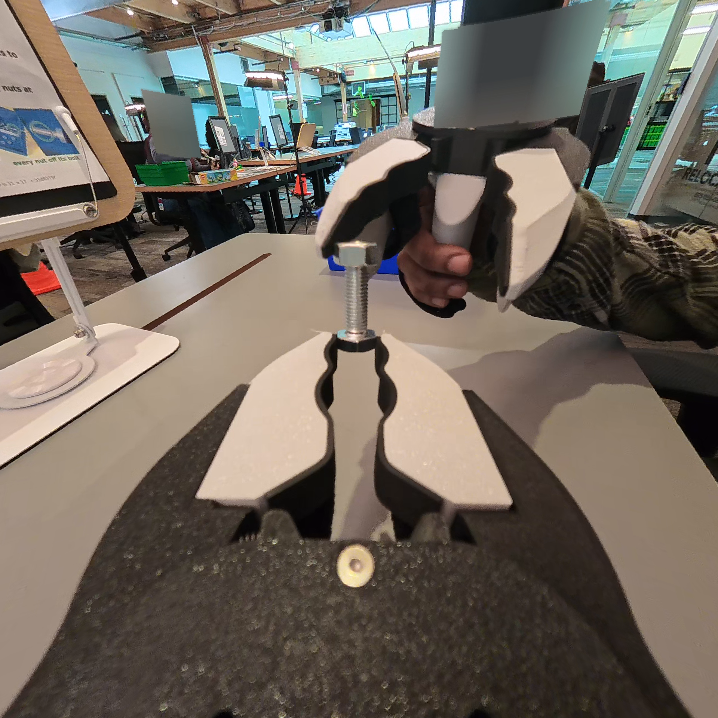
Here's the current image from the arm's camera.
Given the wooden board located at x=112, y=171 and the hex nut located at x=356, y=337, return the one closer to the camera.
the hex nut
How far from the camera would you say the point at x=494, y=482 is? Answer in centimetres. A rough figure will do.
7 centimetres
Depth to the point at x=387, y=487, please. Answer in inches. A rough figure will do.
3 inches
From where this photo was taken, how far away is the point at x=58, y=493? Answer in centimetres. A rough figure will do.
22 centimetres
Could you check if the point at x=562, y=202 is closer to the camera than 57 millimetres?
no
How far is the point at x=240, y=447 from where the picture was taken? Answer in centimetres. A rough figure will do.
7 centimetres
